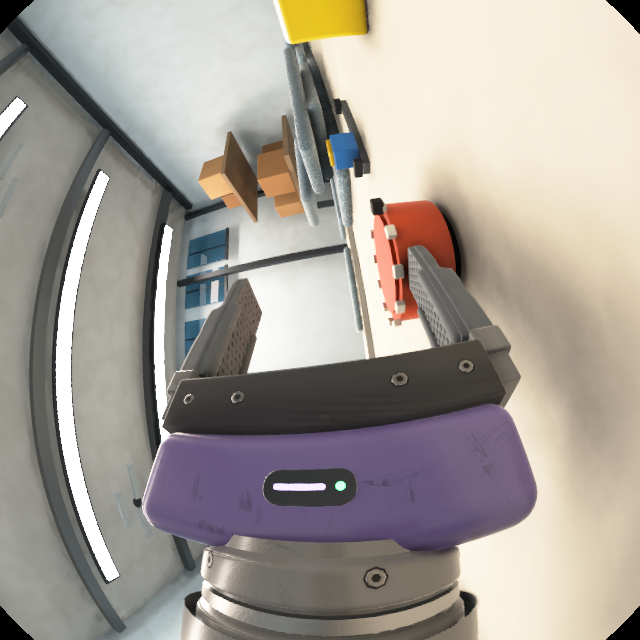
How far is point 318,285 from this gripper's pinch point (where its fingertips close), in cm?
400.2

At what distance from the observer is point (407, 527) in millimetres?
33

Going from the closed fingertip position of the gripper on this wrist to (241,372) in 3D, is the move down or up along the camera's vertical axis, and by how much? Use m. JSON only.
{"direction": "down", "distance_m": 0.049}

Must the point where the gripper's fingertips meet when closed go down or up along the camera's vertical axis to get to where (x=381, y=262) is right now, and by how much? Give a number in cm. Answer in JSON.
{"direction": "up", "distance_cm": 2.4}

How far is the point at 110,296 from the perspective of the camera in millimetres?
2866

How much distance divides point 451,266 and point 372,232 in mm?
96

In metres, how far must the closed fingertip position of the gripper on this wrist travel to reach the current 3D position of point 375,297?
0.635

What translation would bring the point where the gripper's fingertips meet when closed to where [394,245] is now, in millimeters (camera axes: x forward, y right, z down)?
(2, 41, -24)

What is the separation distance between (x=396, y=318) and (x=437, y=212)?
0.085 m

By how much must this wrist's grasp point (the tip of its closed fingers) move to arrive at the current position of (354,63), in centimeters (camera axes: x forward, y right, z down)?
(10.3, 4.7, -37.2)

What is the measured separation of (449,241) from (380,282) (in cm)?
9.8

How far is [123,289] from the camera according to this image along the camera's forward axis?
3.145 metres

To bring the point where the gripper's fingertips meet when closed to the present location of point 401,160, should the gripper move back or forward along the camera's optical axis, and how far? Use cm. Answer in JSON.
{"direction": "forward", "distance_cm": 7.0}

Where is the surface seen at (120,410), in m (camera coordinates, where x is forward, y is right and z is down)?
(2.715, -2.798, 1.269)

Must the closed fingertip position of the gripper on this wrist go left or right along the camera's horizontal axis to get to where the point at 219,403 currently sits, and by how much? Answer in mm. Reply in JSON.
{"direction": "left", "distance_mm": 34}

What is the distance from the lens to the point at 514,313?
0.099 meters

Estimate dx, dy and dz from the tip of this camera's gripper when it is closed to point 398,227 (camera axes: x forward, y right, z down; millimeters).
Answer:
(-2, 43, -35)

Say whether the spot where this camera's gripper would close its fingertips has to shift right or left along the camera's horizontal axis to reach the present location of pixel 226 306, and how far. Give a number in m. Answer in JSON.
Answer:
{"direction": "left", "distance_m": 0.054}

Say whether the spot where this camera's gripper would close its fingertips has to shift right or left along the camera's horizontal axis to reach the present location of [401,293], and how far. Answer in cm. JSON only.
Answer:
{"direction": "right", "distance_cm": 4.6}

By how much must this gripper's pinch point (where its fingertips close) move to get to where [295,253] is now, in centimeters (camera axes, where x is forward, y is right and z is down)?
(387.3, -39.7, -103.9)
